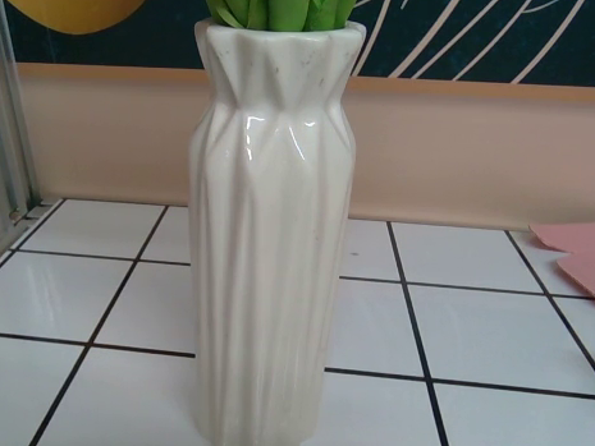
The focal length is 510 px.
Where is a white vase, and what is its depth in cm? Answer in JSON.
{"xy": [274, 143], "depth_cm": 15.1}
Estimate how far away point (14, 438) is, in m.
0.246
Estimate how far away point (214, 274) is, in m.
0.182
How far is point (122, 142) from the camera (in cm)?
48.3
